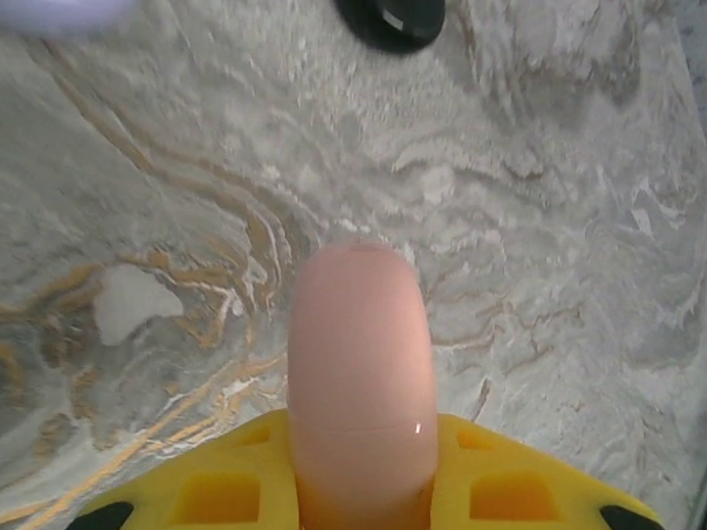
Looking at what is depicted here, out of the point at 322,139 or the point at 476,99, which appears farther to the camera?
the point at 476,99

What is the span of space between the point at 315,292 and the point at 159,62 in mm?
103

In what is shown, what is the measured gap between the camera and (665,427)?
365 mm

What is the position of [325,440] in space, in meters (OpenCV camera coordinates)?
(-0.003, 0.021, 0.066)

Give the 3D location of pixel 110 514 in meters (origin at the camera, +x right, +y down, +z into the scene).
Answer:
(-0.028, 0.029, 0.062)

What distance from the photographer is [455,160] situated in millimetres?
232

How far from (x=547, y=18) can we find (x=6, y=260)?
310 mm

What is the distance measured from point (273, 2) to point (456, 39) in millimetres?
104

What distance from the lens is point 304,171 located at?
0.17 metres

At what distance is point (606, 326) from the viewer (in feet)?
1.04

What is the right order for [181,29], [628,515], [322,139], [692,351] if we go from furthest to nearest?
[692,351], [322,139], [181,29], [628,515]

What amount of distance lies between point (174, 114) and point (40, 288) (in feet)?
0.19

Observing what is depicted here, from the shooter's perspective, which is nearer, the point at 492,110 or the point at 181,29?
the point at 181,29

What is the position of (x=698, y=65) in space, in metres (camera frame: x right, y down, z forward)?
(0.373, -0.217, 0.568)

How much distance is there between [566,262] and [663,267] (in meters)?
0.16

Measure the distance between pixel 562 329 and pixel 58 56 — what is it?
0.824 feet

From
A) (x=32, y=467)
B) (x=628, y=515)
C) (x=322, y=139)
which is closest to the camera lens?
(x=628, y=515)

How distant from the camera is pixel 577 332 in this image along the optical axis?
29.3 cm

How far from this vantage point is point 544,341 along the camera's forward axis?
0.875 ft

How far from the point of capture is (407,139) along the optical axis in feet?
0.69

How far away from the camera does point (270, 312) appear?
16.0 cm

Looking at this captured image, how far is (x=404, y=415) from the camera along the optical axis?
6.7 cm

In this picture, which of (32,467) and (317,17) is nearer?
(32,467)
